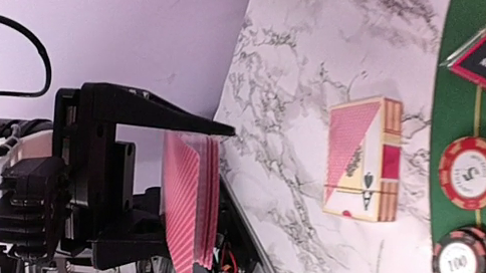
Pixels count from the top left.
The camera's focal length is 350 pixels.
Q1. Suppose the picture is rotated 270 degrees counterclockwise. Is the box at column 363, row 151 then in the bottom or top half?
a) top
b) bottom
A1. b

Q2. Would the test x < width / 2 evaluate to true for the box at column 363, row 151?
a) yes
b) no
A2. b

